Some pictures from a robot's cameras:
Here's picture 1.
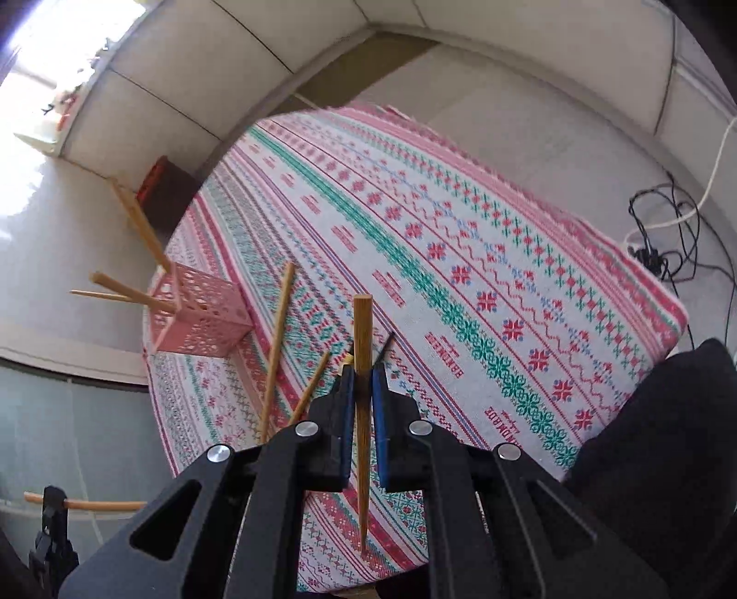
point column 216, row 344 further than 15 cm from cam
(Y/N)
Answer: Y
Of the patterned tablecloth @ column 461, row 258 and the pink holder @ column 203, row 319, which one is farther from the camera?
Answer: The pink holder
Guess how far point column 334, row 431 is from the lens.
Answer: Around 7.9 cm
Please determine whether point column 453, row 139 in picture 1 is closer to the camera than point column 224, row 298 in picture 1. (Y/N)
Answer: N
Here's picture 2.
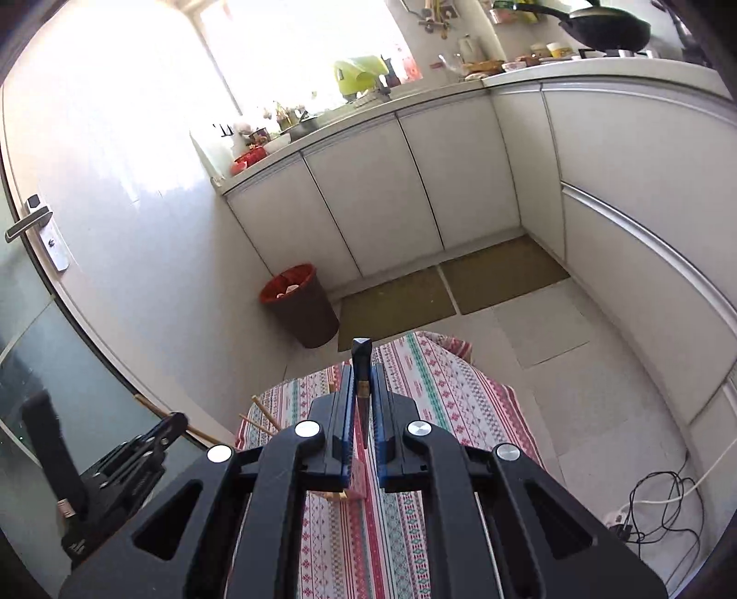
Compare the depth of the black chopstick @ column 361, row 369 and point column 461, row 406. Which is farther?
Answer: Point column 461, row 406
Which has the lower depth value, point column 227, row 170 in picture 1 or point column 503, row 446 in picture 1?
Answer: Point column 503, row 446 in picture 1
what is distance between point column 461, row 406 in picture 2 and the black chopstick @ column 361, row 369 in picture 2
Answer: Around 43.5 cm
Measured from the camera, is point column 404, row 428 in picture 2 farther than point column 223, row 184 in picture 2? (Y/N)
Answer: N
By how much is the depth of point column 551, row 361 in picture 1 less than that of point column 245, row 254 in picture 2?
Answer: 100.0 cm
